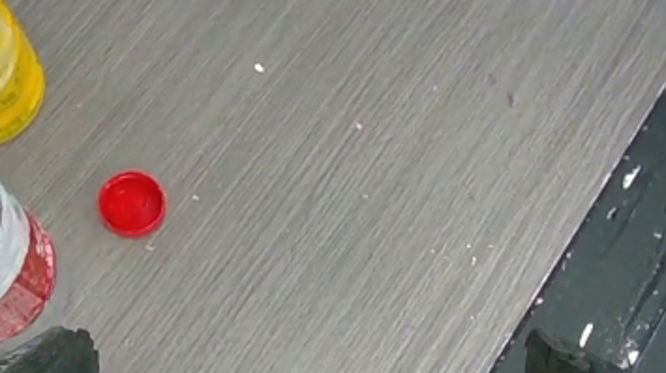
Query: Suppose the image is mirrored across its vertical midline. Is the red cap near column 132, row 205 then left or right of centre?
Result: right
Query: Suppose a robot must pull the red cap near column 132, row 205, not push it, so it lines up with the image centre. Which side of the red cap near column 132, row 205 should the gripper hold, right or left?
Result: right
